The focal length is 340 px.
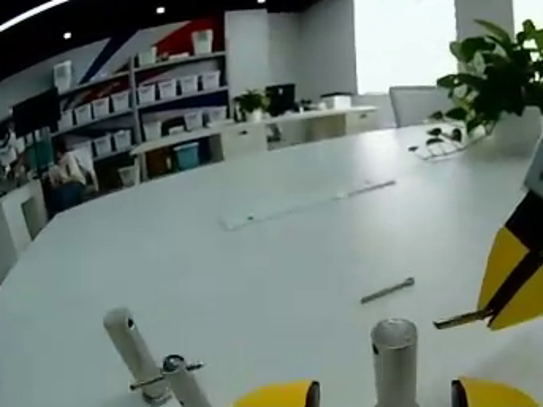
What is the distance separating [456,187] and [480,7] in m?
2.772

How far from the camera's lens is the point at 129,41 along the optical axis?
15.825 ft

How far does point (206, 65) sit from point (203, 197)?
16.150ft

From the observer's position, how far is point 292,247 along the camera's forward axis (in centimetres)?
37.0

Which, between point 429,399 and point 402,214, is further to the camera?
point 402,214

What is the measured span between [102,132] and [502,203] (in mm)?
5372

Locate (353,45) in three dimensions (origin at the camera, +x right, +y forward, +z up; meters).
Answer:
(1.005, 4.253, 2.241)

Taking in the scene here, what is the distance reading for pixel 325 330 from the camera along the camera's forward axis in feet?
0.743

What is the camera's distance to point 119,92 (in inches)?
186.74

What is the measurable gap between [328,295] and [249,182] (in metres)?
0.462

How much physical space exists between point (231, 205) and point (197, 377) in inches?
15.18

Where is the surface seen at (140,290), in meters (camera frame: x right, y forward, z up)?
(-0.148, 0.339, -0.087)

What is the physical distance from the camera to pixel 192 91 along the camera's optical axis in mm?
4825

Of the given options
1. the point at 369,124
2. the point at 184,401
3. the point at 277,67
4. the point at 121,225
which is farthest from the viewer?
the point at 277,67

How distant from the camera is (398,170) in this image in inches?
24.52

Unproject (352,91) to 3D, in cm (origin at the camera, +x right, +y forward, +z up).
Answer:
(107.3, 453.2, 162.5)

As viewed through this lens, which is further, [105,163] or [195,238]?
[105,163]

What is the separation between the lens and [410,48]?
10.702 feet

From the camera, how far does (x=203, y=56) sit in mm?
4785

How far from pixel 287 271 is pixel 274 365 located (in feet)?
0.411

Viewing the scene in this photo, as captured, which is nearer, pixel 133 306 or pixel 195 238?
pixel 133 306

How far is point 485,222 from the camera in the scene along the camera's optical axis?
33.7cm

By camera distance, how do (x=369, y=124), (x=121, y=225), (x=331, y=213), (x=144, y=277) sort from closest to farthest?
(x=144, y=277)
(x=331, y=213)
(x=121, y=225)
(x=369, y=124)
